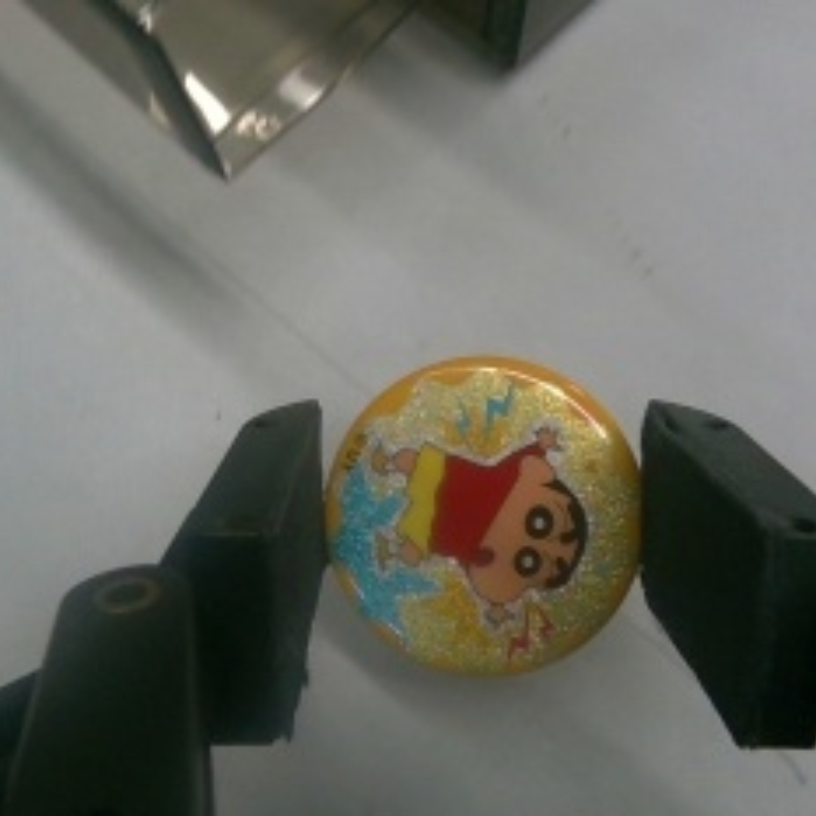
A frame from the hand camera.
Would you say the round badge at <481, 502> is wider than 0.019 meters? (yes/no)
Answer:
Yes
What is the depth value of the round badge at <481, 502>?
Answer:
0.088 meters
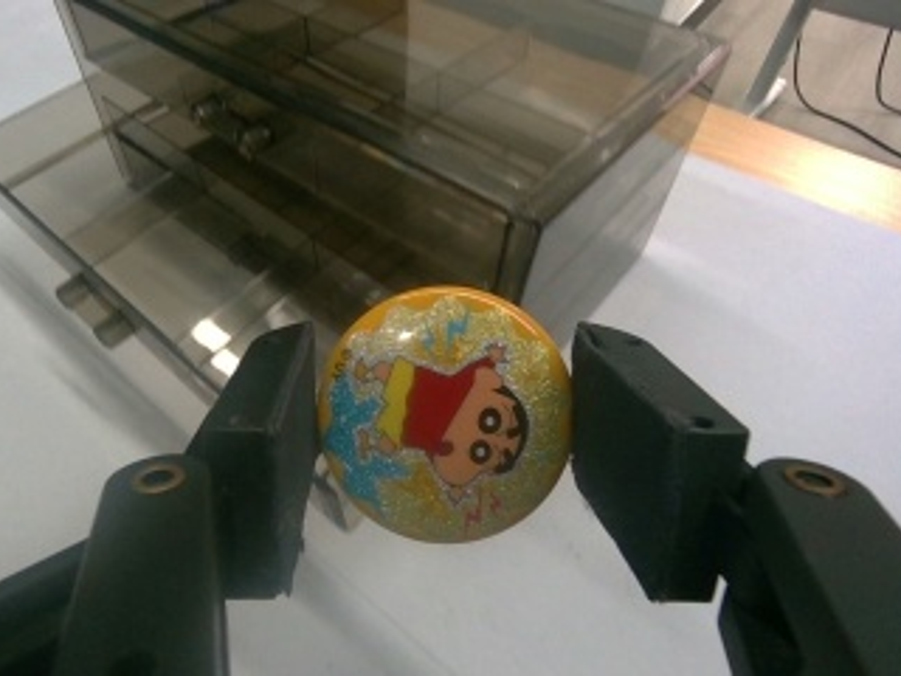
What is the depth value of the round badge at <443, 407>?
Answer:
0.088 meters
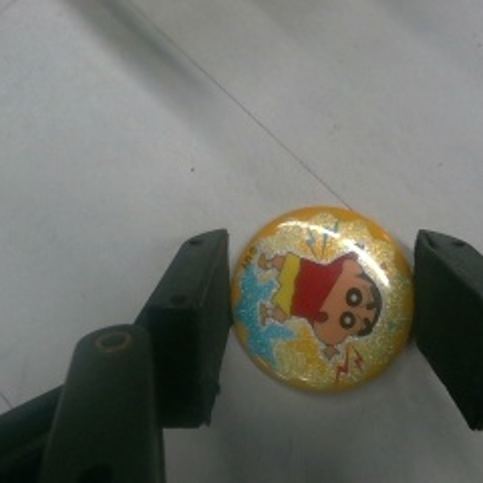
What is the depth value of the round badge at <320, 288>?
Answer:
0.089 meters
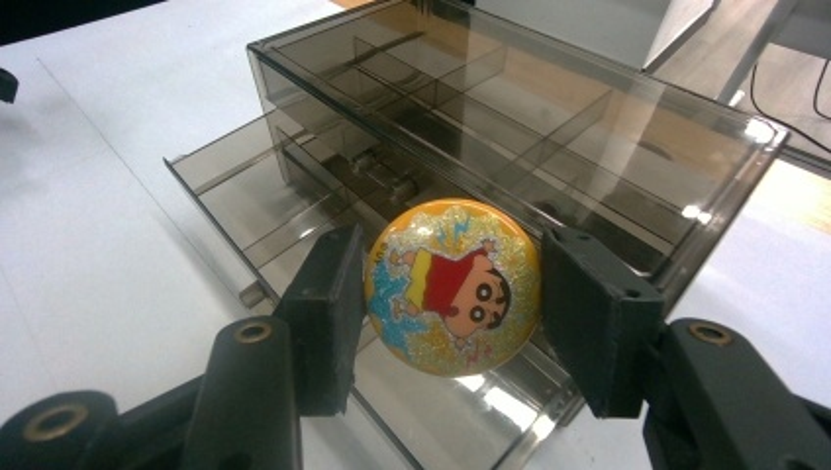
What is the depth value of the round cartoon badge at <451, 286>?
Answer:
0.088 meters
